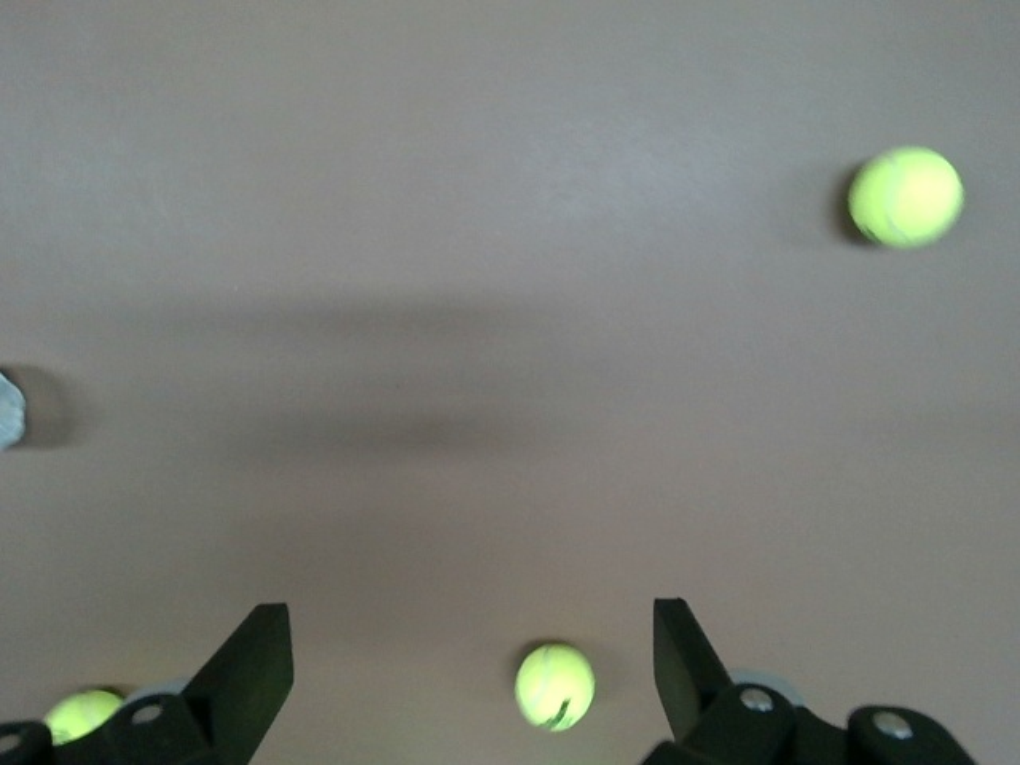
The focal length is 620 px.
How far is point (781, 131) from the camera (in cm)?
46.0
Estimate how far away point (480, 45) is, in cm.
45.4
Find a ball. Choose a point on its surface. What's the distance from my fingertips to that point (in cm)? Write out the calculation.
Where the fingertips would meet: pixel (473, 609), depth ~ 16.4 cm
Ball: pixel (557, 687), depth ~ 52.2 cm
Ahead = object depth - fingertip depth = 52.2 - 16.4 = 35.8 cm
Right of the fingertips ~ 4.8 cm
Down from the fingertips ~ 19.8 cm
Total distance = sqrt(ahead**2 + right**2 + down**2) = sqrt(35.8**2 + 4.8**2 + 19.8**2) = 41.2 cm
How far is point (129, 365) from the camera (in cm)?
52.6
